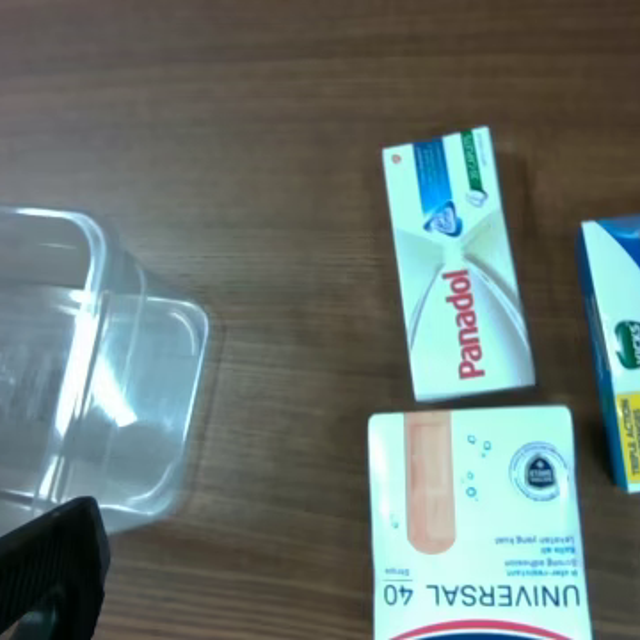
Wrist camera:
deeper of the white box at column 468, row 340 and the container at column 34, row 416	The container
length of the white box at column 468, row 340	0.120 m
the white box at column 468, row 340 physical width	0.051 m
estimated 3D distance, the container at column 34, row 416 to the white box at column 468, row 340	0.231 m
